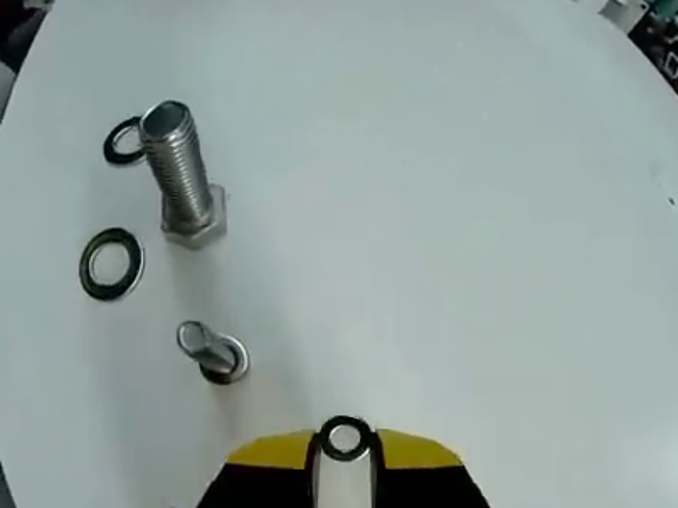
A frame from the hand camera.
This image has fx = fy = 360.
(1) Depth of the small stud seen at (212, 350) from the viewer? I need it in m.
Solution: 0.090 metres
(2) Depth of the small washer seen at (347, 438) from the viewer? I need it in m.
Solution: 0.121 metres
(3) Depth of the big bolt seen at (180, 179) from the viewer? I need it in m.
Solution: 0.114 metres
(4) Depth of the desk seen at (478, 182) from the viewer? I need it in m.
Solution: 0.199 metres
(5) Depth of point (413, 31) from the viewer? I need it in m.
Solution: 0.261 metres
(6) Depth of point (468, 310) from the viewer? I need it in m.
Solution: 0.165 metres
